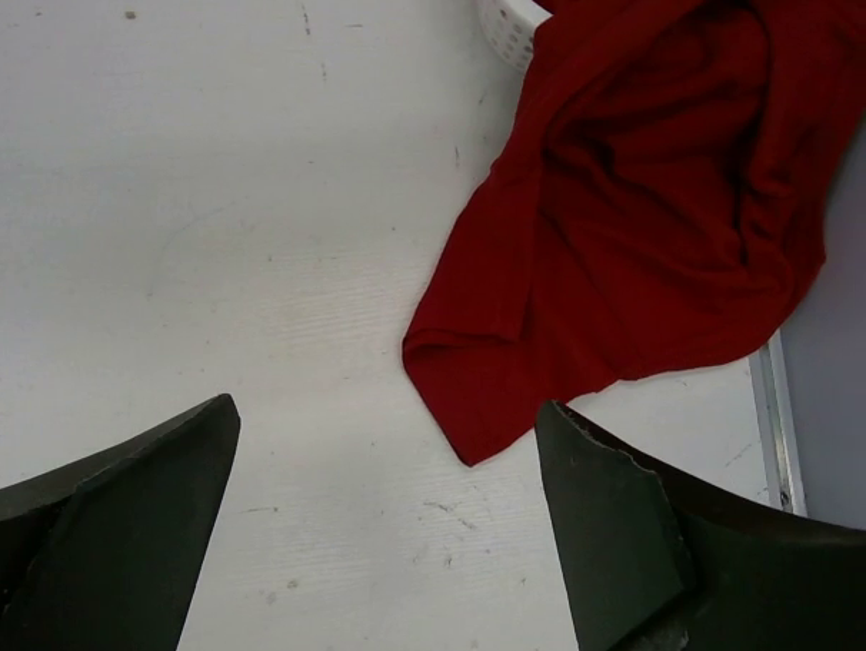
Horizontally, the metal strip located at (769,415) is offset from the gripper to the right.
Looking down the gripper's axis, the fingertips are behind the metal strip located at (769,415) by 135mm.
